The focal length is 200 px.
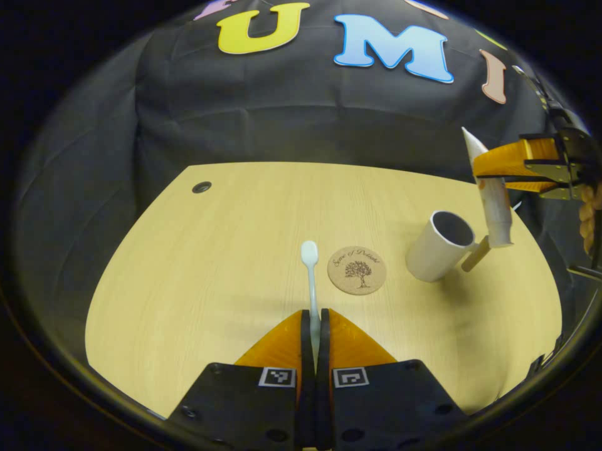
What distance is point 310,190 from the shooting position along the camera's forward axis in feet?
1.557

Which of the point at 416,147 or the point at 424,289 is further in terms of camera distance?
the point at 416,147

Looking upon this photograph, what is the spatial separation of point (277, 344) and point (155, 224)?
0.467 m

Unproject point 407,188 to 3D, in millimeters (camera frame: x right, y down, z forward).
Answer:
(295, -119, 495)

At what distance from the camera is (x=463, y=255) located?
0.226 meters

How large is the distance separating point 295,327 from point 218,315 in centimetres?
19.6

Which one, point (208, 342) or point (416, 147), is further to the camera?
point (416, 147)

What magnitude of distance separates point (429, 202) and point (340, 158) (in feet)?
1.151

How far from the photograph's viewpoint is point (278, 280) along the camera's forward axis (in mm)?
295

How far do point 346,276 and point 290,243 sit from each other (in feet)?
0.385

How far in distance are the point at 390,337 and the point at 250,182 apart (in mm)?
494

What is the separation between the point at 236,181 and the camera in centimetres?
51.6

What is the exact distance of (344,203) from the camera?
1.430ft

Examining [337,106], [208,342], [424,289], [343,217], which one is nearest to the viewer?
[208,342]

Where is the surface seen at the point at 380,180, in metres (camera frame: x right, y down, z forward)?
(0.222, -0.148, 0.523)

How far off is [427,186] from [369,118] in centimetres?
31.3

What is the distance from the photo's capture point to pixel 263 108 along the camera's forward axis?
54.7 cm

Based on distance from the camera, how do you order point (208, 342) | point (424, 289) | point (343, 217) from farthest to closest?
point (343, 217)
point (424, 289)
point (208, 342)

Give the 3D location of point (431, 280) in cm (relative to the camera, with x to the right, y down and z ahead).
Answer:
(22.0, 10.6, 27.5)

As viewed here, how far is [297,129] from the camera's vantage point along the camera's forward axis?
0.598m

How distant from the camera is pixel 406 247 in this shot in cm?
34.1

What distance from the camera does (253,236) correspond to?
0.364 meters

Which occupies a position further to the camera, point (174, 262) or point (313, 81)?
point (313, 81)
